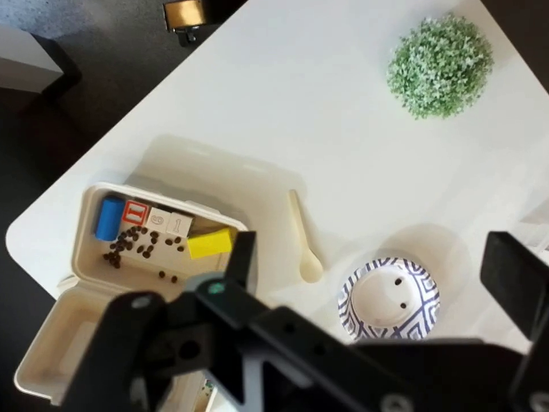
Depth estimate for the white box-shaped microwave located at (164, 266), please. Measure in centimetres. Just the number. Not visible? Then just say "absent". absent
